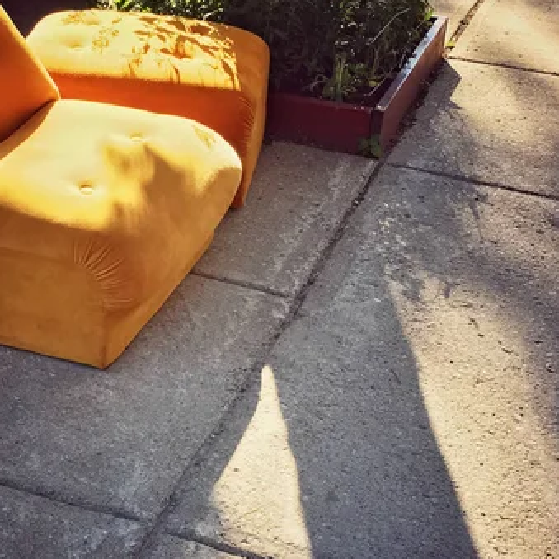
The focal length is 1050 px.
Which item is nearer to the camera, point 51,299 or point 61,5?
point 51,299

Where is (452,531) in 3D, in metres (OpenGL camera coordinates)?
(0.52, -0.76, -3.16)

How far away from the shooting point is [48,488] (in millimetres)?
3160

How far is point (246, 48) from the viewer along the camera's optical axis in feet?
16.2

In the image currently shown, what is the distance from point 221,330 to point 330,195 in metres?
1.27

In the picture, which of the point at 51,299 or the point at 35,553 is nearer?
the point at 35,553

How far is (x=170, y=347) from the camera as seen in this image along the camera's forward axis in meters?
3.87

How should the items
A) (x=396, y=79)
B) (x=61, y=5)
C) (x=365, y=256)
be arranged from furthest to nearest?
(x=61, y=5), (x=396, y=79), (x=365, y=256)

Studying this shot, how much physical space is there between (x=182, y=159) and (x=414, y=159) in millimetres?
1745

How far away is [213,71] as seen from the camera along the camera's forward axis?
4.64 m

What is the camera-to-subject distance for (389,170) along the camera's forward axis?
529 centimetres

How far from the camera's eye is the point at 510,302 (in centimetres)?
431

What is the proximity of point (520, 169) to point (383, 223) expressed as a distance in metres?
0.96

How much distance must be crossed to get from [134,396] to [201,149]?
43.8 inches

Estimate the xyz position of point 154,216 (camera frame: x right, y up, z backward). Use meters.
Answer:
(-0.44, 0.22, -3.69)

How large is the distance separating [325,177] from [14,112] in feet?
5.41

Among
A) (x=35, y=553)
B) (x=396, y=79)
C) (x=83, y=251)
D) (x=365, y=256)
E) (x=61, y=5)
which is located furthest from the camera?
(x=61, y=5)

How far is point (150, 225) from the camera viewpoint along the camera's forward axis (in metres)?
3.64

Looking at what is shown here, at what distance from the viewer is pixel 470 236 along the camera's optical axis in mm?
4766

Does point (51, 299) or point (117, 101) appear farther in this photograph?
point (117, 101)

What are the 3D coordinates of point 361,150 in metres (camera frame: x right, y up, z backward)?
(0.41, 0.64, -5.39)

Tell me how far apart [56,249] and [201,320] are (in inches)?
30.3

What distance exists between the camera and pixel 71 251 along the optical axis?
346 cm
